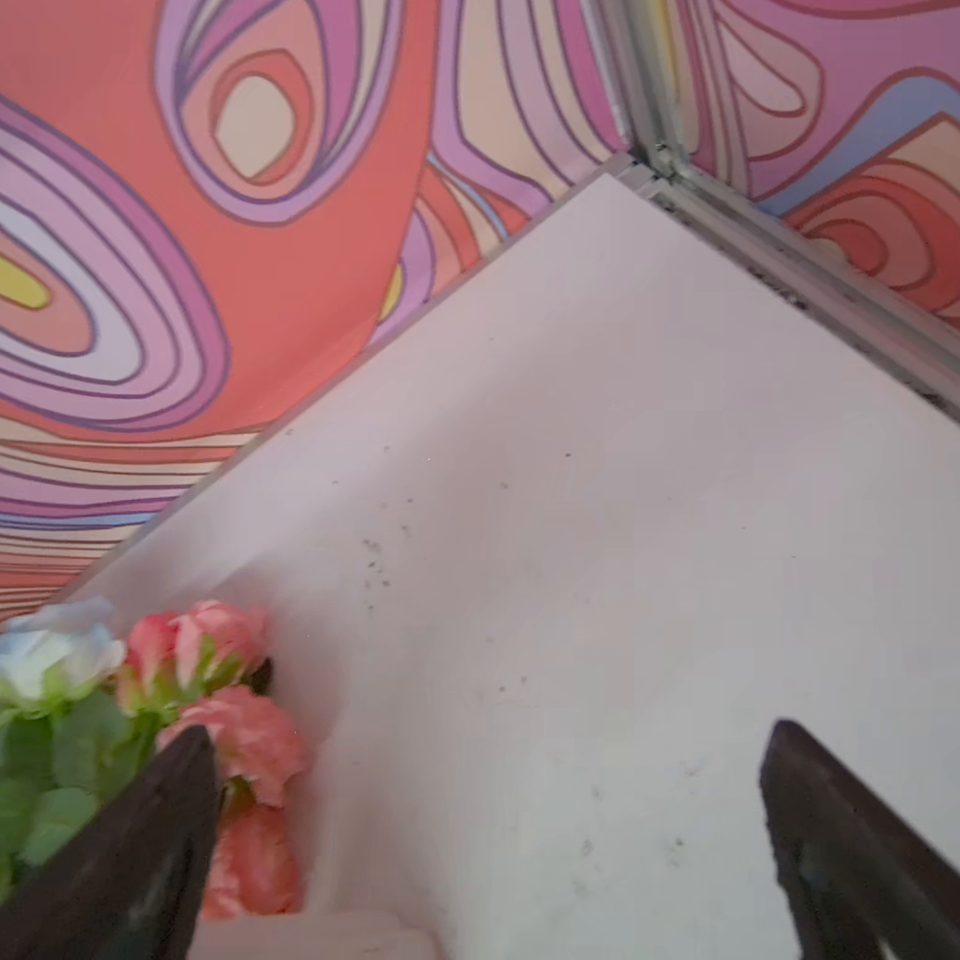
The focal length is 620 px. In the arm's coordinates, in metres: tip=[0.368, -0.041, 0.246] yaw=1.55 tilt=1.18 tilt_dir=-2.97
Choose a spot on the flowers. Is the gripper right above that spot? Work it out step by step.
Flowers: at (49, 713)
Where the gripper would land: (720, 874)
Error right in the picture ~ -0.374 m
Error up in the picture ~ 0.079 m
Picture right, in the arm's axes = (cos(yaw), sin(yaw)) = (cos(1.55), sin(1.55)) = (0.021, 1.000)
Picture up, in the arm's axes = (-sin(yaw), cos(yaw)) = (-1.000, 0.021)
Move = error right * picture right + error up * picture up = -0.374 * (0.021, 1.000) + 0.079 * (-1.000, 0.021) = (-0.087, -0.372) m
Goal = tip + move = (0.368, -0.041) + (-0.087, -0.372) = (0.281, -0.413) m
Distance to move = sqrt((-0.087)**2 + (-0.372)**2) = 0.382 m
Lined up (within 0.02 m)? 0.382 >= 0.02, so no
